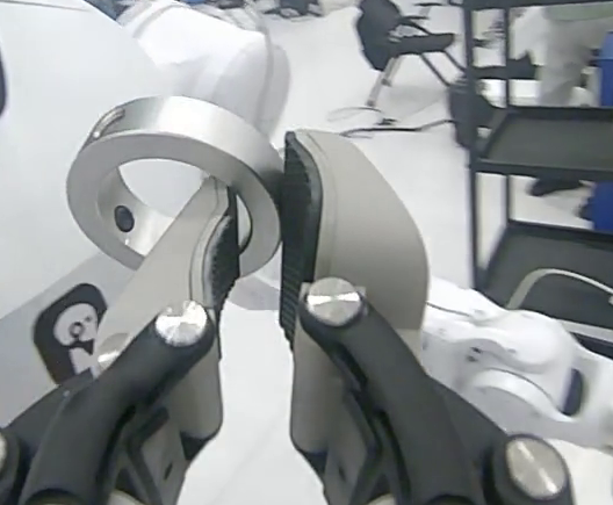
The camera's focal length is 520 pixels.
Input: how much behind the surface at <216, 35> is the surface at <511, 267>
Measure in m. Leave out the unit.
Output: 0.92
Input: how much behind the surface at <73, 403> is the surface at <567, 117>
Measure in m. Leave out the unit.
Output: 1.14
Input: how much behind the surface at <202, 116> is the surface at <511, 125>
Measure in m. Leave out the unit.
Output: 1.10
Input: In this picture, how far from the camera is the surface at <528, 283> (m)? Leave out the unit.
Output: 1.24
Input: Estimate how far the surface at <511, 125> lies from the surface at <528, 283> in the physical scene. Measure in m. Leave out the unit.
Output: 0.37
